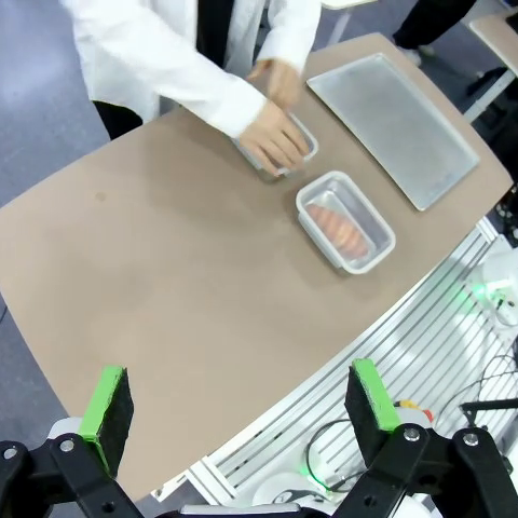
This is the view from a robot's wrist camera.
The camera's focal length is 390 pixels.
### Measure the container near 339,218 for me, longest side. Use a full sentence.
Judging from the image, the container near 339,218 is about 195 mm long.

